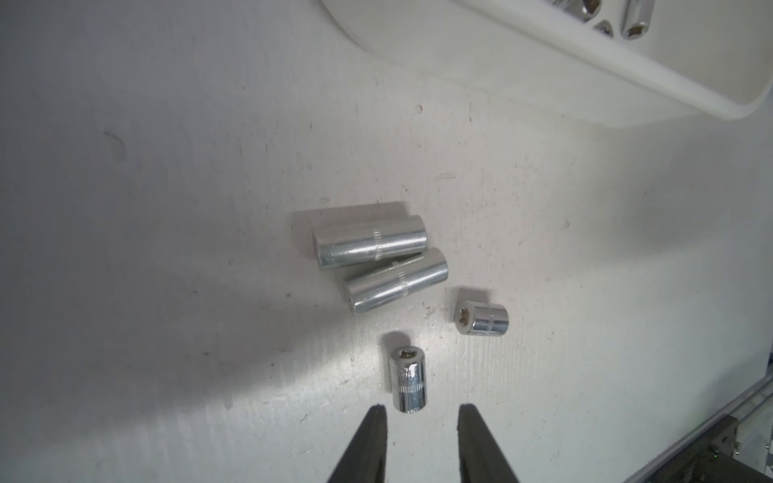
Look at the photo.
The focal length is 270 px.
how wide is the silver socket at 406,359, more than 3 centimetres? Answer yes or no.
No
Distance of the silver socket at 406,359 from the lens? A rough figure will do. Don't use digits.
Thirteen centimetres
